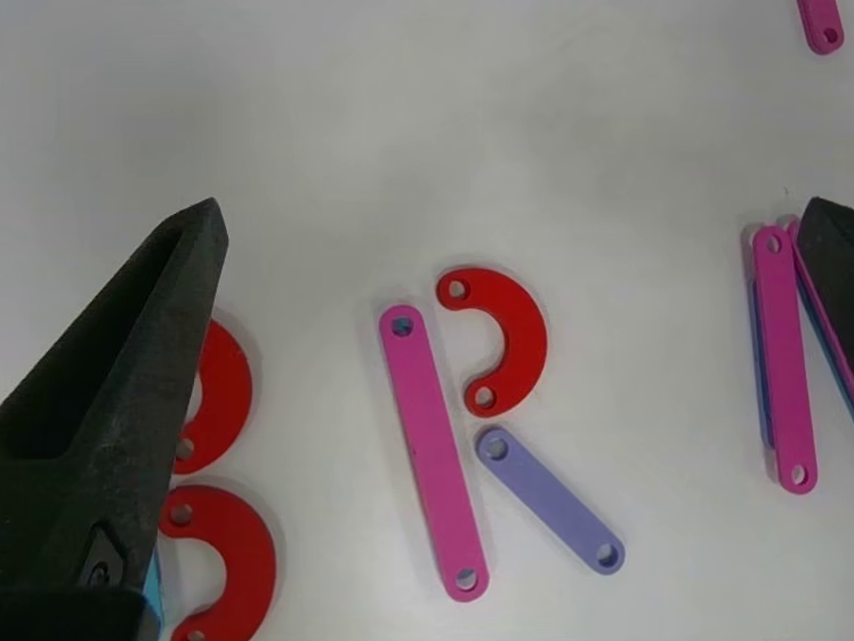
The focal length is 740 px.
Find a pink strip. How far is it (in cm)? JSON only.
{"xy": [400, 326], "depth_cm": 33.3}
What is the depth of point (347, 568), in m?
0.32
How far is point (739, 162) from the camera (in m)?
0.38
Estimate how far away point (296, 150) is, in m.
0.34
